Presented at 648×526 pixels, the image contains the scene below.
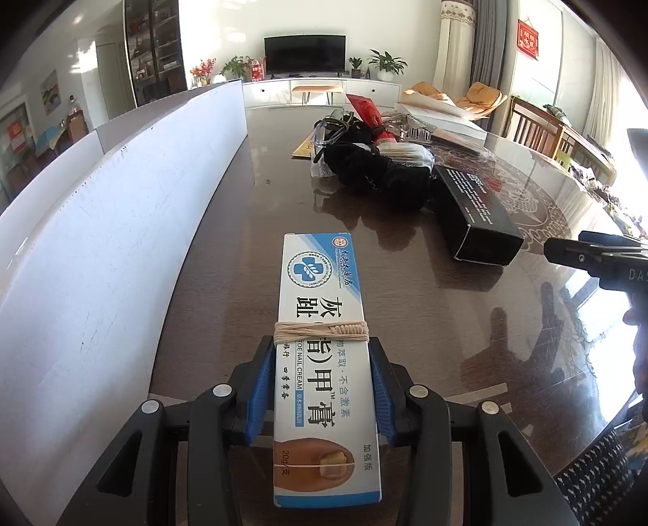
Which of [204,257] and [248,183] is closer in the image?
[204,257]

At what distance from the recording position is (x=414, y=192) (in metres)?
0.188

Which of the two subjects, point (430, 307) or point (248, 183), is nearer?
point (430, 307)

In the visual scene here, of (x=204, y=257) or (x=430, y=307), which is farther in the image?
(x=204, y=257)

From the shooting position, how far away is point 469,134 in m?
0.432

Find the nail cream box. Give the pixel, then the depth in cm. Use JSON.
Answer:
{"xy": [324, 347], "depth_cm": 10.1}

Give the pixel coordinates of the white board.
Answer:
(121, 227)

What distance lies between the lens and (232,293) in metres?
0.145

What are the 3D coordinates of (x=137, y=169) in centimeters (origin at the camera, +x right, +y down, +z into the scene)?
(-10.1, -6.2, 10.2)

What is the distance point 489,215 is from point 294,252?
149 millimetres

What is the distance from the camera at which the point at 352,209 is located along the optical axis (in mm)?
199

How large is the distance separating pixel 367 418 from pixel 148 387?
0.388ft

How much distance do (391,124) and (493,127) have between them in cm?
269.7

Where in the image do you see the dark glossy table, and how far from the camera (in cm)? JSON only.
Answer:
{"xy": [251, 211], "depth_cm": 19.7}

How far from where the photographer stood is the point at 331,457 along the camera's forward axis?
0.073m

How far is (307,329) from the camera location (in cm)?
10.6

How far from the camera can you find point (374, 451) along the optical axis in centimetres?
7.5

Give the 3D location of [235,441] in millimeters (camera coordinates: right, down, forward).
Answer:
(-25, 49, 61)

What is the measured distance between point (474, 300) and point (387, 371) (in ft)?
0.317

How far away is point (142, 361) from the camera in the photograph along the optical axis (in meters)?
0.108
